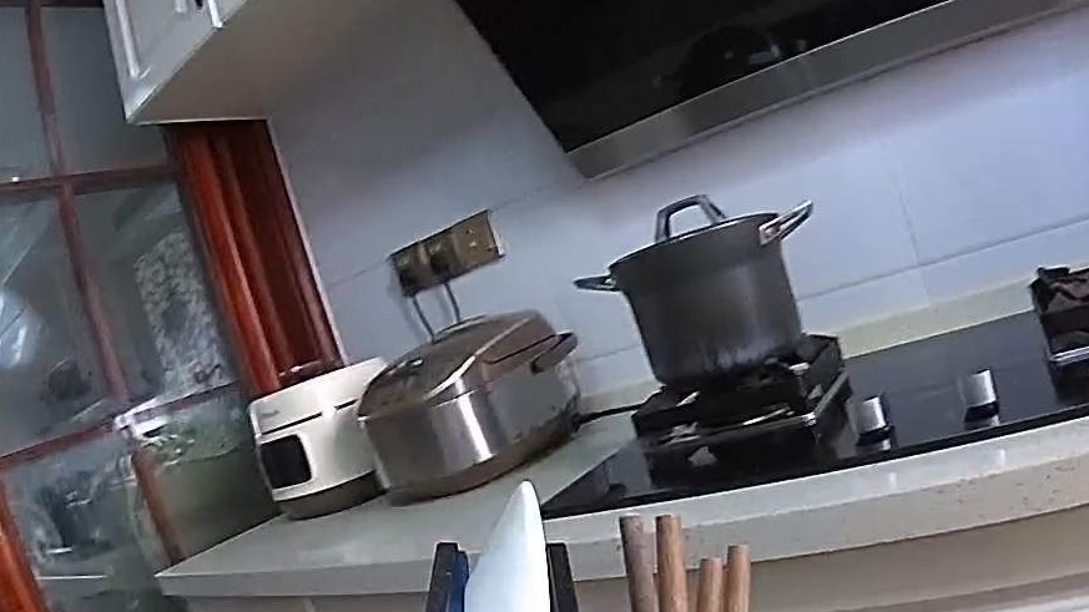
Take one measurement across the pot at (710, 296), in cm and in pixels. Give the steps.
Real size ~ 25.7 cm
Edge pixels: (576, 285), (794, 299)
Size in pixels = sqrt((794 - 576)**2 + (299 - 285)**2) = 218 px
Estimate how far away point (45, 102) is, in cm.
135.2
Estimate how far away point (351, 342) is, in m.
1.654
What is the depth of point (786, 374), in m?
0.761
